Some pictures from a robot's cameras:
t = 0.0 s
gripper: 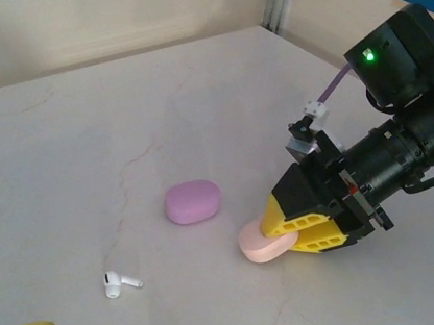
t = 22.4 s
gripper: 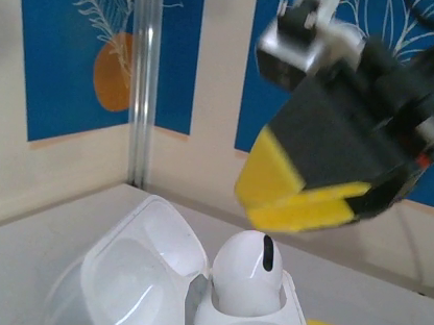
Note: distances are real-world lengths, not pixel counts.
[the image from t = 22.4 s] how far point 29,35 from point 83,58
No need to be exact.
12 cm.
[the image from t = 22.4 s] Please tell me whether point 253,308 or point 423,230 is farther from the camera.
Point 423,230.
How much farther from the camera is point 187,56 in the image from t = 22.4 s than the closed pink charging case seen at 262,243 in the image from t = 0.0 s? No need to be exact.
50 cm.
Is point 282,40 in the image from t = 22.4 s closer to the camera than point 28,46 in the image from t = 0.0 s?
Yes.
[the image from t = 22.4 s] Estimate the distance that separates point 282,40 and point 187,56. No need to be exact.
65 cm.
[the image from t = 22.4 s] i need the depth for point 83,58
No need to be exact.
79 cm.
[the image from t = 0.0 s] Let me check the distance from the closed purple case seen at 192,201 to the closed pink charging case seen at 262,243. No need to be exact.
9 cm.
